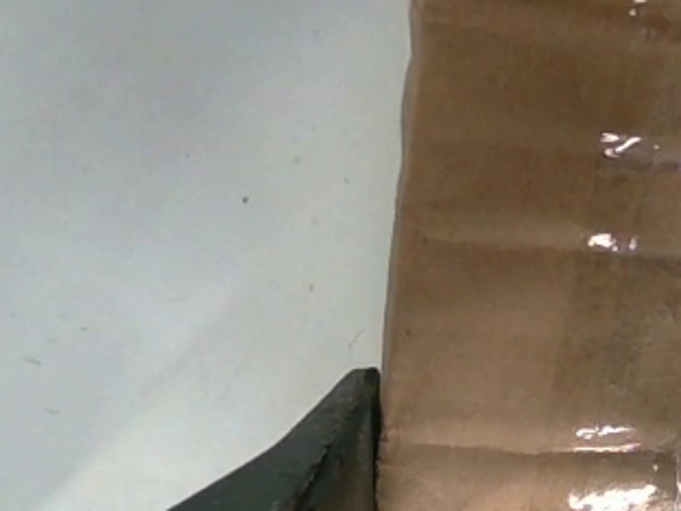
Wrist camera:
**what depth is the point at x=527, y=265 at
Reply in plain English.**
Along the camera's viewing axis, the point at x=527, y=265 is 11.0 centimetres out.

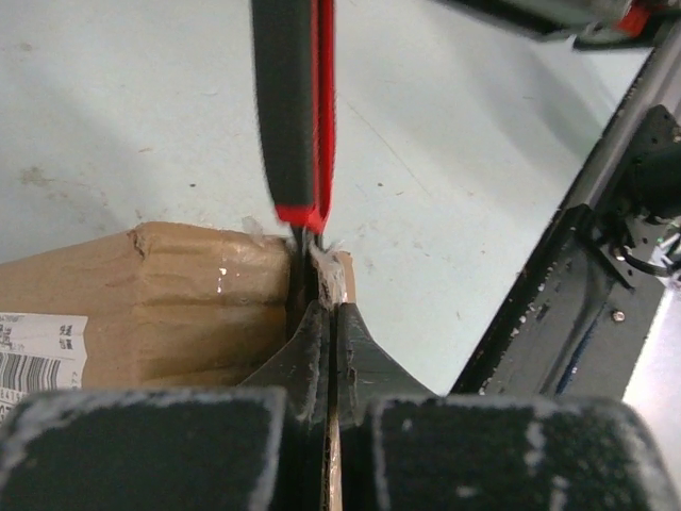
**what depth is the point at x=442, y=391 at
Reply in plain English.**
Along the camera's viewing axis, the point at x=442, y=391 is 30.9 centimetres out.

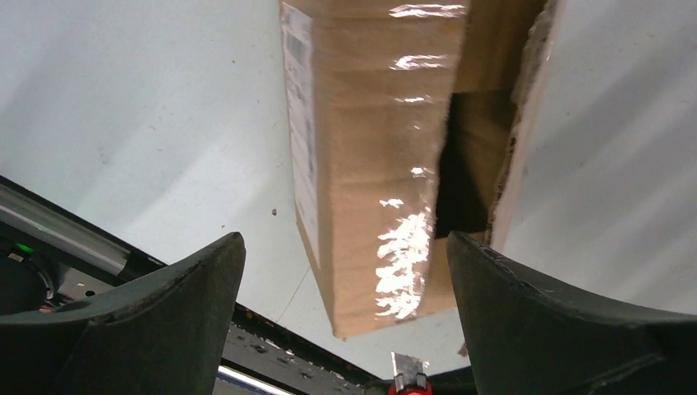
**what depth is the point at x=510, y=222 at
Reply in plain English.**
Along the camera's viewing axis, the point at x=510, y=222 is 36.2 centimetres out.

